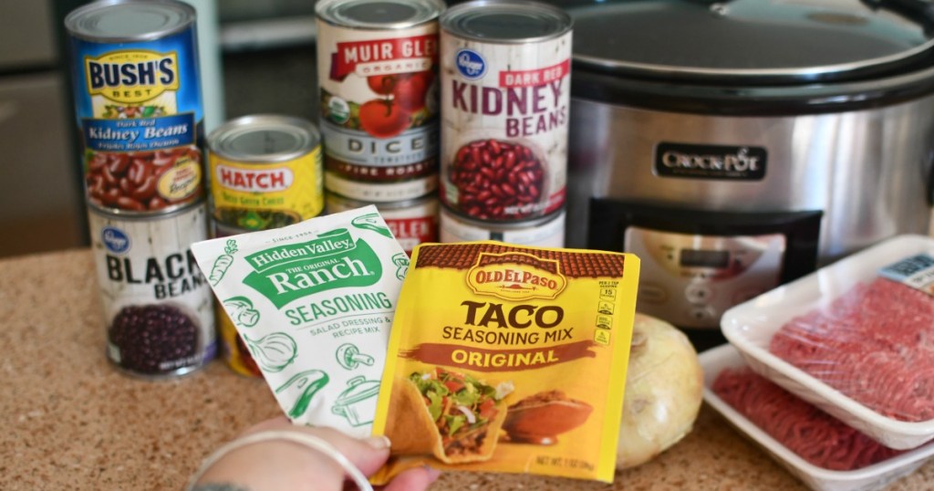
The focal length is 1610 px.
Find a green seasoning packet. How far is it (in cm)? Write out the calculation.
Location: (313, 310)
Endpoints: (285, 228), (358, 436)
Size in the image = sqrt((358 - 285)^2 + (436 - 228)^2) = 220 px
Real size: about 11.1 cm
Depth = focal length * real size / size in the image = 1610 * 11.1 / 220 = 81.2 cm
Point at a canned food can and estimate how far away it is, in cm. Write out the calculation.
Location: (153, 290)
Endpoints: (139, 217), (170, 376)
Size in the image = sqrt((170 - 139)^2 + (376 - 217)^2) = 162 px
Real size: about 10.0 cm
Depth = focal length * real size / size in the image = 1610 * 10.0 / 162 = 99.4 cm
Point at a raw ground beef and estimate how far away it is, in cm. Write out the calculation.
Location: (798, 423)
Endpoints: (715, 380), (876, 462)
Size in the image = sqrt((876 - 715)^2 + (462 - 380)^2) = 181 px
Real size: about 10.4 cm
Depth = focal length * real size / size in the image = 1610 * 10.4 / 181 = 92.5 cm
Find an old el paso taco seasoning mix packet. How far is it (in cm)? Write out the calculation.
Location: (509, 361)
Endpoints: (375, 426), (634, 297)
Size in the image = sqrt((634 - 375)^2 + (426 - 297)^2) = 289 px
Real size: about 14.5 cm
Depth = focal length * real size / size in the image = 1610 * 14.5 / 289 = 80.8 cm
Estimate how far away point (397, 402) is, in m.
0.800
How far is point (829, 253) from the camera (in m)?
1.045
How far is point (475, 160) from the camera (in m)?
0.960
